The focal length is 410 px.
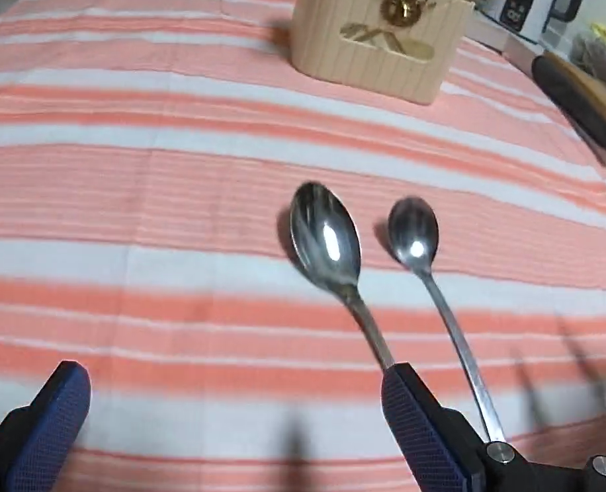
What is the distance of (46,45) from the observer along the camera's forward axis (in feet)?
1.061

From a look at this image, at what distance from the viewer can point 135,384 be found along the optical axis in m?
0.154

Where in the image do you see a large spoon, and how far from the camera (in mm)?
[325,239], 215 mm

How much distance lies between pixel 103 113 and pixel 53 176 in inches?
3.00

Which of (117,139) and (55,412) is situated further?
(117,139)

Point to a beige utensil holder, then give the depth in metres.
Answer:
[374, 24], 0.339 metres

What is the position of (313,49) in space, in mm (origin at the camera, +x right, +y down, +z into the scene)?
(16, -187, 360)

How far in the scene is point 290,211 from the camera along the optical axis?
222 millimetres

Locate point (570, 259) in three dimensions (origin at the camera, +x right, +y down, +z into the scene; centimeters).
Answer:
(23.8, 1.0, 30.5)

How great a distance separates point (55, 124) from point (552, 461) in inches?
15.37

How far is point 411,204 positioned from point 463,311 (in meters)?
0.071

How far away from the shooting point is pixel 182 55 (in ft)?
1.144

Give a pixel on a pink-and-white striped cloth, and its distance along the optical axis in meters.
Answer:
(105,190), 0.219 meters

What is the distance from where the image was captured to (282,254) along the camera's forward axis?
0.729ft

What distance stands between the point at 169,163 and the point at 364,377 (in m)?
0.173

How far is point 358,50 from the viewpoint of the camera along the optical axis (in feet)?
1.178

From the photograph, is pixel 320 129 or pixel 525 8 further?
pixel 525 8

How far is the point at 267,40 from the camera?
414mm

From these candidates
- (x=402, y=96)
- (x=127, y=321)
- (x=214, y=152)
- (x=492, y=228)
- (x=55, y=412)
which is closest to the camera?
(x=55, y=412)

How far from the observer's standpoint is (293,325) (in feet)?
0.642

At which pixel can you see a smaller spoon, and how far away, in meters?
(413, 232), 0.237 meters
